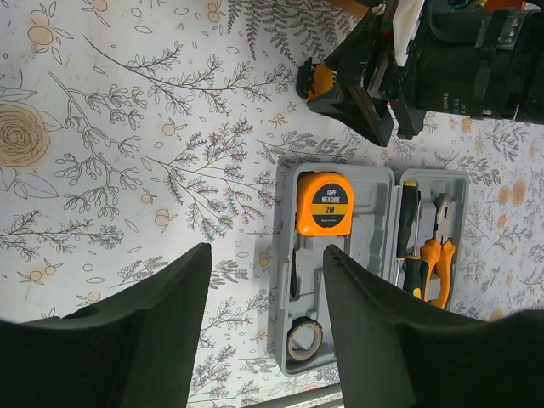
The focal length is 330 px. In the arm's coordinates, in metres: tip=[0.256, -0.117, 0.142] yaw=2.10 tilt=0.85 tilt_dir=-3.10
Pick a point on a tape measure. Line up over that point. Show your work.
Tape measure: at (325, 195)
Where the gripper would land: (190, 209)
Error right in the image: about 0.113 m
Error up in the image: about 0.008 m
Image right, in the arm's axes = (cos(yaw), sin(yaw)) = (cos(2.10), sin(2.10)) = (-0.505, 0.863)
Image up, in the arm's axes = (-sin(yaw), cos(yaw)) = (-0.863, -0.505)
Move = error right * image right + error up * image up = 0.113 * (-0.505, 0.863) + 0.008 * (-0.863, -0.505) = (-0.064, 0.093) m
Target = tip + move = (0.256, -0.117) + (-0.064, 0.093) = (0.192, -0.024) m
Distance to move = sqrt((-0.064)^2 + 0.093^2) = 0.113 m
Lined up before moving (within 0.02 m)? 0.113 >= 0.02, so no
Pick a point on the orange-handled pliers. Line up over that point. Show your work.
Orange-handled pliers: at (439, 250)
Where the gripper would land: (190, 209)
Error right in the image: about 0.278 m
Error up in the image: about -0.063 m
Image right, in the arm's axes = (cos(yaw), sin(yaw)) = (cos(2.10), sin(2.10)) = (-0.505, 0.863)
Image up, in the arm's axes = (-sin(yaw), cos(yaw)) = (-0.863, -0.505)
Move = error right * image right + error up * image up = 0.278 * (-0.505, 0.863) + (-0.063) * (-0.863, -0.505) = (-0.086, 0.272) m
Target = tip + move = (0.256, -0.117) + (-0.086, 0.272) = (0.170, 0.155) m
Distance to move = sqrt((-0.086)^2 + 0.272^2) = 0.285 m
Lined up before moving (within 0.02 m)? 0.285 >= 0.02, so no
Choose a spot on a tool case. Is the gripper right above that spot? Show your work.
Tool case: at (371, 242)
Where the gripper would land: (190, 209)
Error right in the image: about 0.181 m
Error up in the image: about -0.045 m
Image right, in the arm's axes = (cos(yaw), sin(yaw)) = (cos(2.10), sin(2.10)) = (-0.505, 0.863)
Image up, in the arm's axes = (-sin(yaw), cos(yaw)) = (-0.863, -0.505)
Move = error right * image right + error up * image up = 0.181 * (-0.505, 0.863) + (-0.045) * (-0.863, -0.505) = (-0.053, 0.179) m
Target = tip + move = (0.256, -0.117) + (-0.053, 0.179) = (0.203, 0.062) m
Distance to move = sqrt((-0.053)^2 + 0.179^2) = 0.187 m
Lined up (within 0.02 m)? 0.187 >= 0.02, so no
